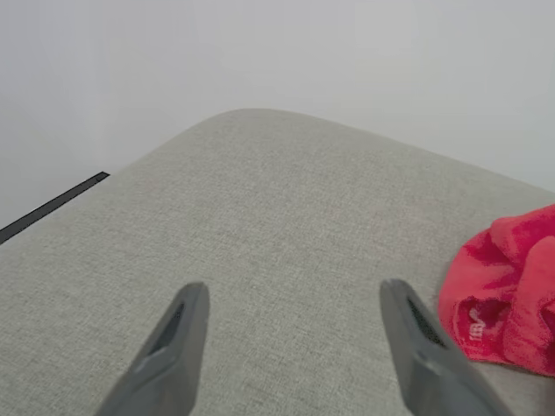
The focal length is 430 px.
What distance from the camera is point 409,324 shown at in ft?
0.275

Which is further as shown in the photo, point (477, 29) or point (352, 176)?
point (477, 29)

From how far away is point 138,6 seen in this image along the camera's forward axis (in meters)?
0.682

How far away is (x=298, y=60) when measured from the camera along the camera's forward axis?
2.039ft

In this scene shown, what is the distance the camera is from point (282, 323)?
23.4 cm

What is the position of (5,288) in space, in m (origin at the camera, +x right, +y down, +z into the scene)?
(-0.152, 0.045, 0.245)

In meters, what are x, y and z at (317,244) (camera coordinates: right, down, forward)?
(0.027, 0.025, 0.289)

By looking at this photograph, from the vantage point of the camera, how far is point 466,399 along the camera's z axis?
0.218 feet

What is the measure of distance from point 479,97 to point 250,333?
47.6 cm

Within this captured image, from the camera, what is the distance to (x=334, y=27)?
0.582 m

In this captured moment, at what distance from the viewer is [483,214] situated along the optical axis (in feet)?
1.130

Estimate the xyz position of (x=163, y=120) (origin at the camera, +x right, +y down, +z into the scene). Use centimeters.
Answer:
(-19.8, -15.3, 77.2)

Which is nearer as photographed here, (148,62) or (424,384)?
(424,384)

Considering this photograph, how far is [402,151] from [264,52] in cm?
29.8

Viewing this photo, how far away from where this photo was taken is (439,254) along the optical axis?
29.1cm

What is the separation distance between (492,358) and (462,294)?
0.118ft

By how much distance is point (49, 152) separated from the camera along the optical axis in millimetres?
796

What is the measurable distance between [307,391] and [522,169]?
507 millimetres

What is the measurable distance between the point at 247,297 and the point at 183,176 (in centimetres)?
14.7

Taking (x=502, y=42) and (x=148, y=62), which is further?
(x=148, y=62)

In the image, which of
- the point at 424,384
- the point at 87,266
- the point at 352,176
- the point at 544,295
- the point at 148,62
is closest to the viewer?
the point at 424,384

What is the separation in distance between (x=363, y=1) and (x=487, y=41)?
0.162 meters

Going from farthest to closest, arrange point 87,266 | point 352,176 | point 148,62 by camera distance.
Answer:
1. point 148,62
2. point 352,176
3. point 87,266
